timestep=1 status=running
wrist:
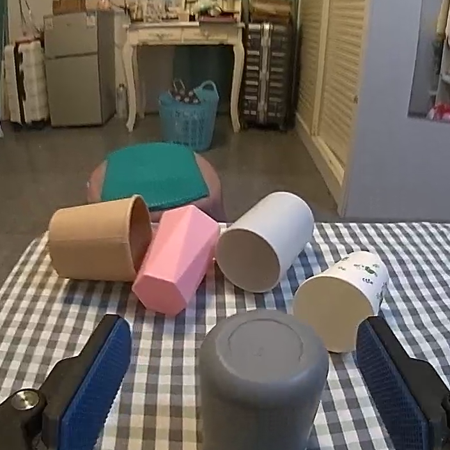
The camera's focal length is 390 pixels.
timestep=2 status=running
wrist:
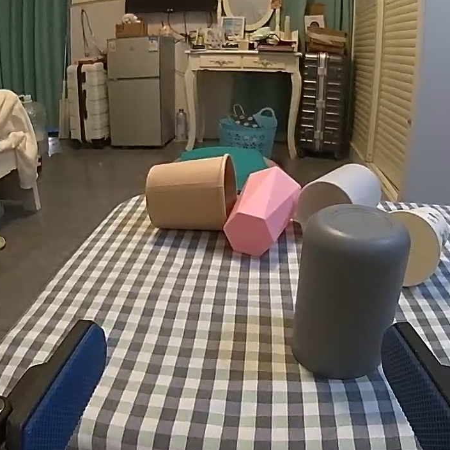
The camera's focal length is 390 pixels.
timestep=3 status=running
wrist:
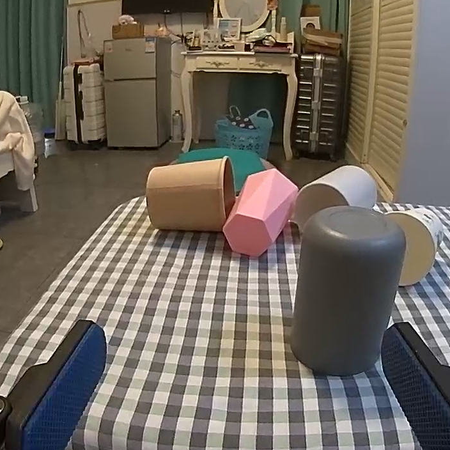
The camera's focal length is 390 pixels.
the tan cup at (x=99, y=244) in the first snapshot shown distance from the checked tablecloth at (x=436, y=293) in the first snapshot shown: 34.5 centimeters.
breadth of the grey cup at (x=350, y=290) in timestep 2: 6.4 centimeters.
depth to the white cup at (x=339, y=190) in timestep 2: 39.2 centimeters.
